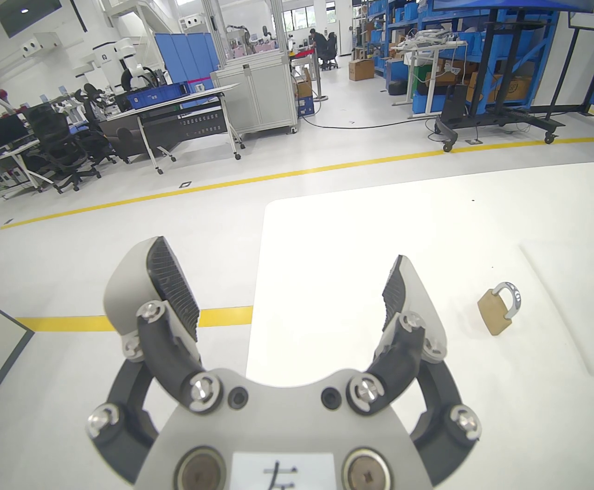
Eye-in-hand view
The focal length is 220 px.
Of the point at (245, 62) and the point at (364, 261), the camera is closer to the point at (364, 261).
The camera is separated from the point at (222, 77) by 2.62 metres.
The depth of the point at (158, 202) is 2.23 metres.
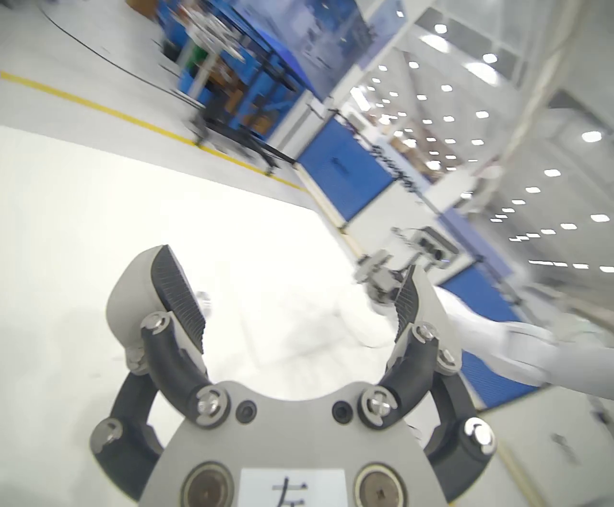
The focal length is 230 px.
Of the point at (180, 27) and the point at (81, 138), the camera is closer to the point at (81, 138).
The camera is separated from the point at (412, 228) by 2.90 metres.
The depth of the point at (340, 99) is 3.07 metres.
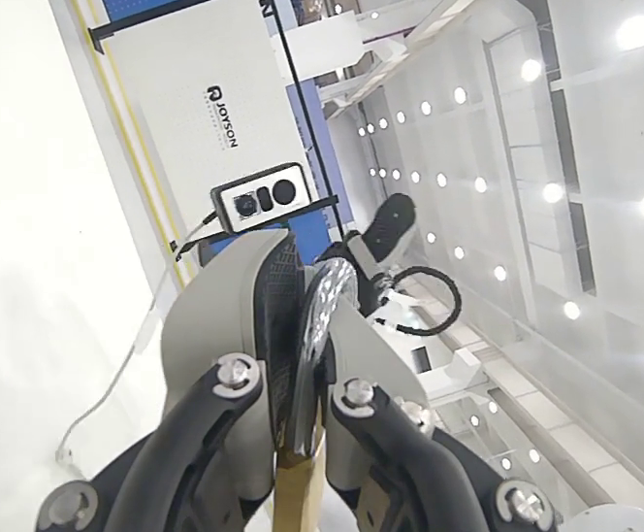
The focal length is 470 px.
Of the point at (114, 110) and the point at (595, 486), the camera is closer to the point at (114, 110).
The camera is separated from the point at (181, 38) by 2.73 metres.
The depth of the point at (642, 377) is 7.83 metres.
